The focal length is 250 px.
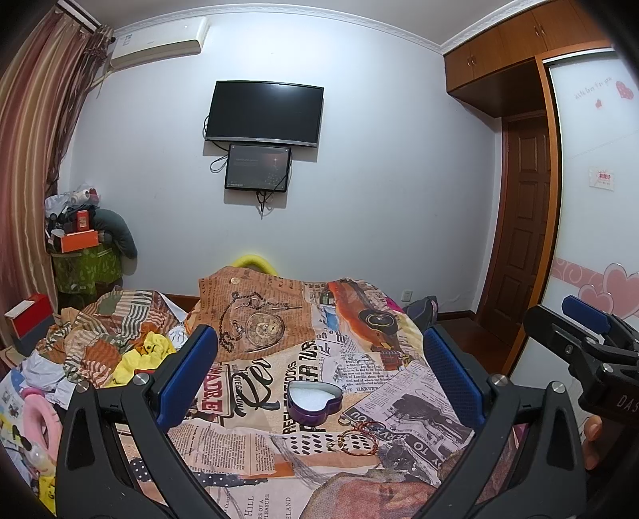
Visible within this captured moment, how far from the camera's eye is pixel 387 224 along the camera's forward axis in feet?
5.679

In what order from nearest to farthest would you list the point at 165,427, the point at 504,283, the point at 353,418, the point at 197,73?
1. the point at 165,427
2. the point at 353,418
3. the point at 197,73
4. the point at 504,283

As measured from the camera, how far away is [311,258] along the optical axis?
1.691 meters

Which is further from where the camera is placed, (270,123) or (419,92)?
(419,92)

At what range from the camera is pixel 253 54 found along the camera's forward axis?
1.251m

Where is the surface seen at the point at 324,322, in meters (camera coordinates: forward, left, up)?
(0.770, -0.015, -0.210)

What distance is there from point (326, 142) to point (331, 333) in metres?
1.289

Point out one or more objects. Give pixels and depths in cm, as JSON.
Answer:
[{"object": "dark television", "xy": [264, 113], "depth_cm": 132.2}, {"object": "purple heart-shaped tin", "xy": [314, 402], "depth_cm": 36.8}, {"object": "newspaper-print bedspread", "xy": [383, 403], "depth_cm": 38.9}, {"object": "smaller screen", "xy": [258, 168], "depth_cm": 140.7}]

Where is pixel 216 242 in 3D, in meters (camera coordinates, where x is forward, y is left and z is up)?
(1.536, 0.689, 0.102)

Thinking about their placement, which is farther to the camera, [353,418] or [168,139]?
[168,139]

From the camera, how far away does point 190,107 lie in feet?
4.172

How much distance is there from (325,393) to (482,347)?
1.869 metres

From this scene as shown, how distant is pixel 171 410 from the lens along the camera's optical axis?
0.201ft

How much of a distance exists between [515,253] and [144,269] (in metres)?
2.947

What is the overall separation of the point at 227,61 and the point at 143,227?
132.8 cm

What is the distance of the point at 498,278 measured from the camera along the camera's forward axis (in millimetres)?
1781

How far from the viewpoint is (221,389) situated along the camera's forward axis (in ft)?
1.268

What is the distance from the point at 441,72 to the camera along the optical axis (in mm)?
1497
